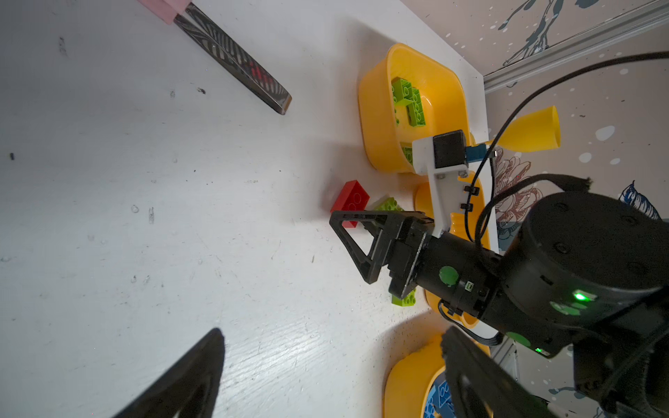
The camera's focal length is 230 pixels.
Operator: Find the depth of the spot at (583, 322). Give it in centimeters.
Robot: 12.9 centimetres
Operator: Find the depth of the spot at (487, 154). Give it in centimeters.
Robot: 20.7 centimetres
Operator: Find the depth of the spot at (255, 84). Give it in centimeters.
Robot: 23.0 centimetres
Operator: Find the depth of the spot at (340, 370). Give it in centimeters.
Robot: 28.8 centimetres
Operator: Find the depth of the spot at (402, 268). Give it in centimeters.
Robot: 20.0 centimetres
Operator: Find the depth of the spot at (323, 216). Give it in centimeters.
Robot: 28.9 centimetres
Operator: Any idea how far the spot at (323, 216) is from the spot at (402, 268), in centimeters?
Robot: 12.0 centimetres
